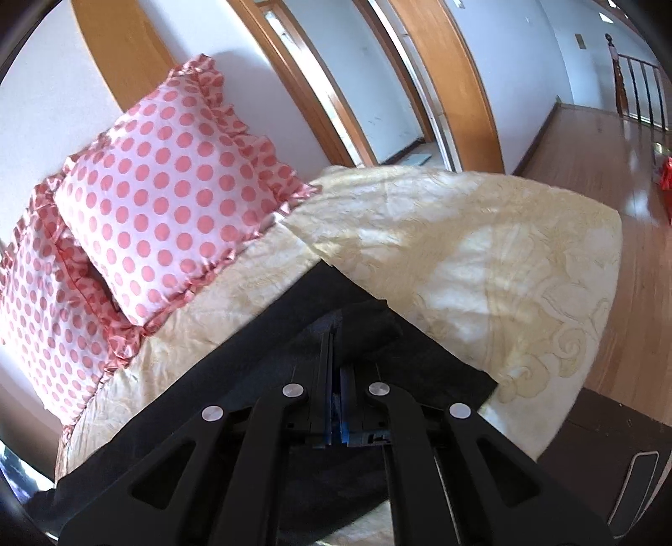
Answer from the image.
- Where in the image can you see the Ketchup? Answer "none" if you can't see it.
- none
- So how far away from us is the cream patterned cover at pixel x=462, y=252 in this picture? Answer "none" if you can't see it.
- 18.7 cm.
- What's the camera's distance to point x=552, y=346?
- 10.3 cm.
